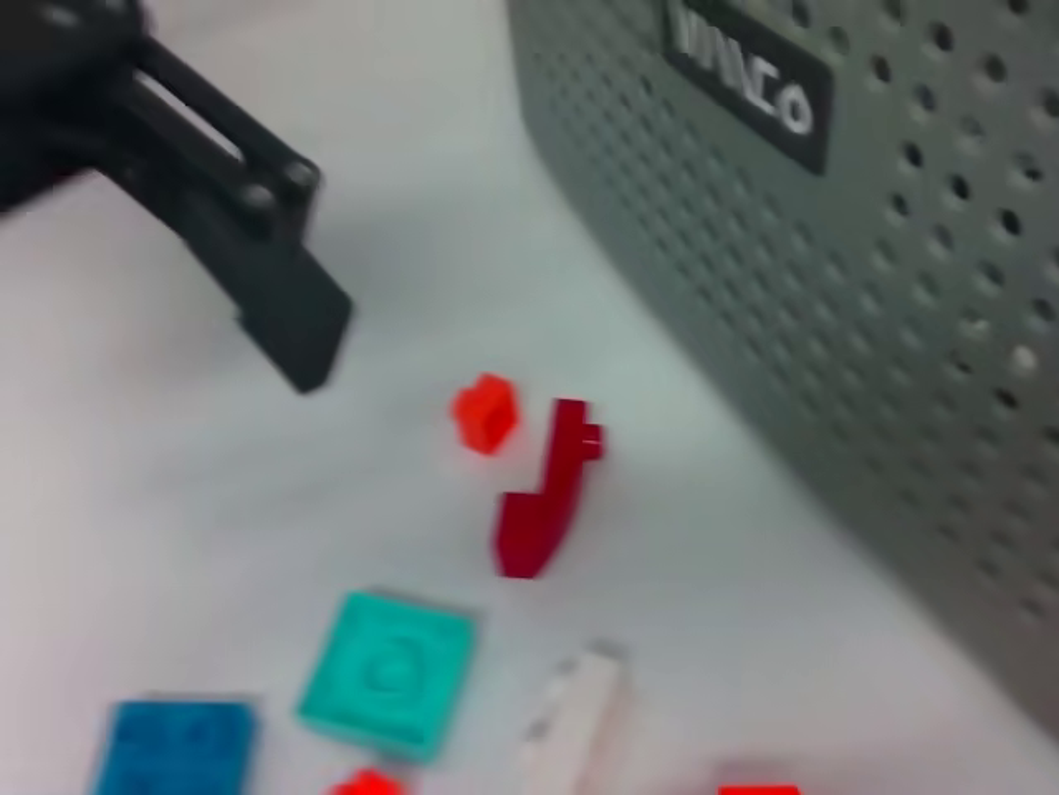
How wide is the teal block at (x=384, y=688), for grasping purposes, in centimeters? 3.2
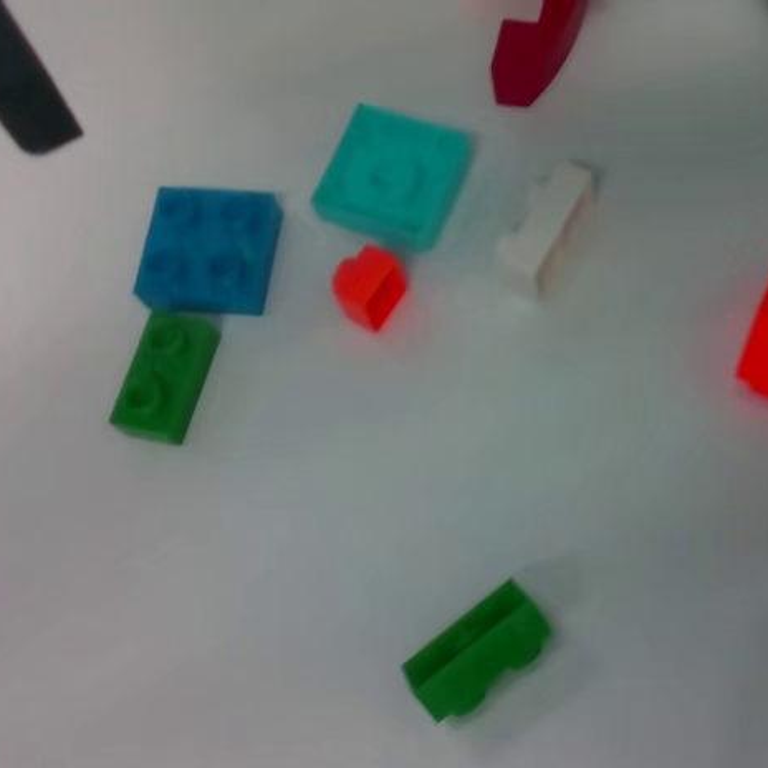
How wide is the green brick at (x=177, y=346), for grasping purposes, in centimeters? 1.8
